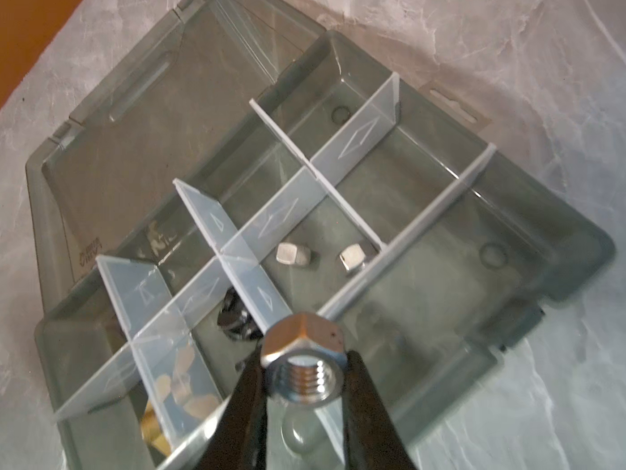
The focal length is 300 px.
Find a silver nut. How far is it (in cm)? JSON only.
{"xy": [304, 360], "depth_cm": 8.4}
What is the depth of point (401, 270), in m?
0.198
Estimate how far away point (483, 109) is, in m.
0.211
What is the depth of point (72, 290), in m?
0.219
